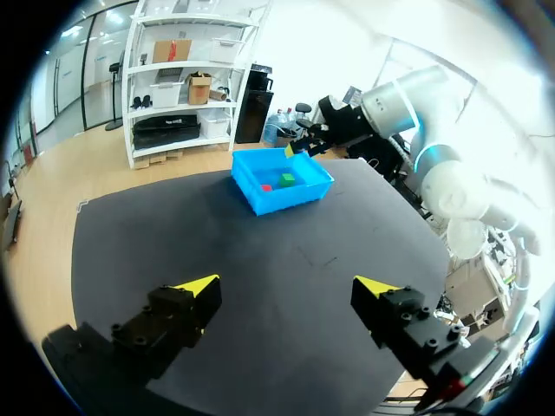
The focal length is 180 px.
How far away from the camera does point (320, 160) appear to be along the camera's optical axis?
70.1 centimetres

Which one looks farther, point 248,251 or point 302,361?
point 248,251

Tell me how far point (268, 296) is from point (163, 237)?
22.6 centimetres

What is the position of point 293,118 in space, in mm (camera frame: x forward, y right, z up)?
(2340, 111, 1325)

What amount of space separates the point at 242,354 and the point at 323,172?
464 mm

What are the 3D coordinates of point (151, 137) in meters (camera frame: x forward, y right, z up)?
(1.257, -1.254, 0.698)

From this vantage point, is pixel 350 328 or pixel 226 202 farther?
pixel 226 202

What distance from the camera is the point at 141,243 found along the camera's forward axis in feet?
0.87

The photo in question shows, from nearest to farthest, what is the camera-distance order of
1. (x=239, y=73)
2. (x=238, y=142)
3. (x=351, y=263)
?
1. (x=351, y=263)
2. (x=239, y=73)
3. (x=238, y=142)

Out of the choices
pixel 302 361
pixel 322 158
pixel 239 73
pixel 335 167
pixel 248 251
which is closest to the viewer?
pixel 302 361

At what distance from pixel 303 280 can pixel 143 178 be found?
165.5 cm

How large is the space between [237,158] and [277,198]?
140mm

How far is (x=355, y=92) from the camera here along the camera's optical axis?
7.995 ft

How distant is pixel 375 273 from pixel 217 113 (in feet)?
6.66

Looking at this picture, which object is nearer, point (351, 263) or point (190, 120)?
point (351, 263)

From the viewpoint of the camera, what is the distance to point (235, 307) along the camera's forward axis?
0.839ft

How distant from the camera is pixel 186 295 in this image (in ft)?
0.22

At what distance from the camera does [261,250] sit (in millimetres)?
346

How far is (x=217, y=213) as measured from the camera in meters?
0.37

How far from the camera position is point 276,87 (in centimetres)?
198.6

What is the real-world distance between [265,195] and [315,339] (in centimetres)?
28.4

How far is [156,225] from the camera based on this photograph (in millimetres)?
301

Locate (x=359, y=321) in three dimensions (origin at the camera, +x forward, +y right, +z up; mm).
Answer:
(288, 143, -212)
